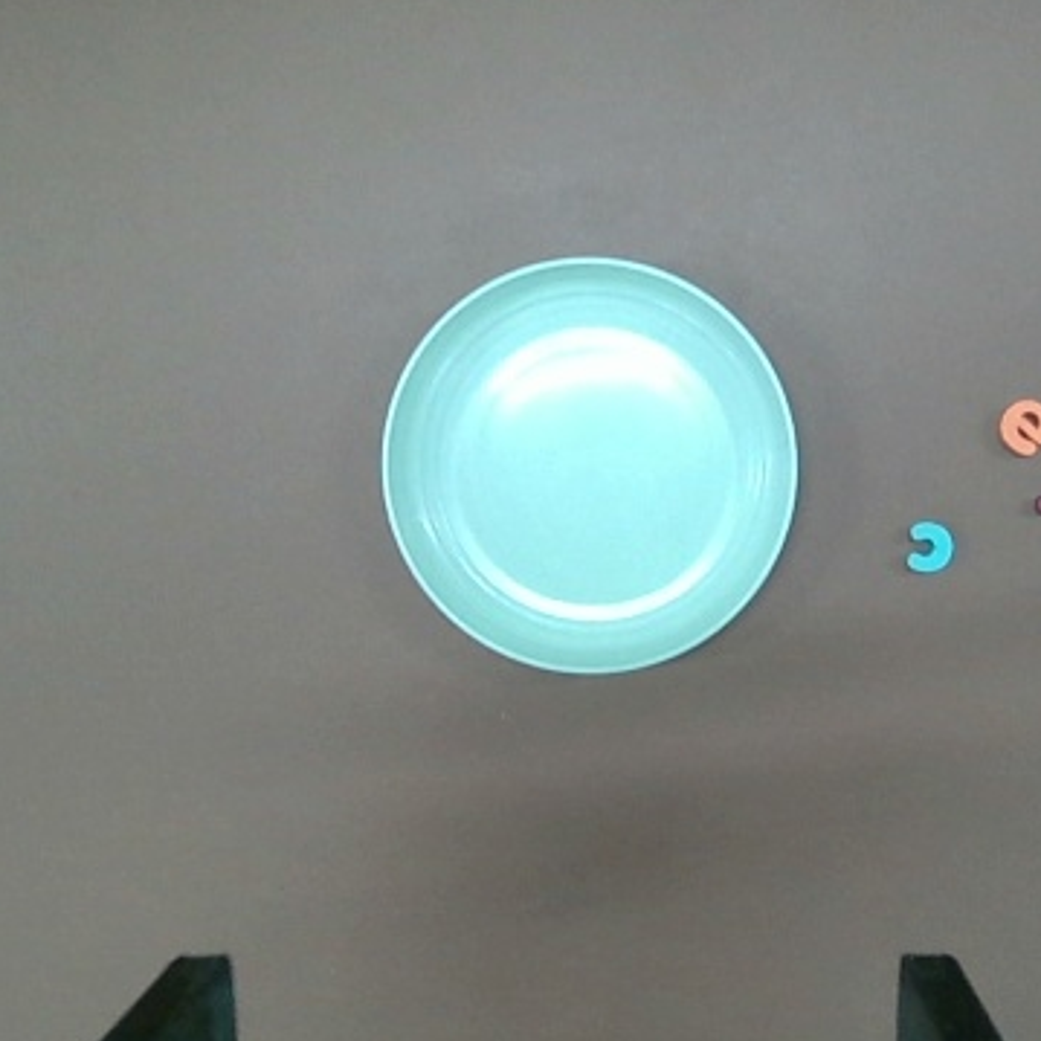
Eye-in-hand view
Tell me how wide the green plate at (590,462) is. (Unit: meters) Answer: I'd say 0.20 meters.
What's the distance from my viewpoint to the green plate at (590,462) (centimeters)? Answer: Roughly 55 centimeters from the viewpoint.
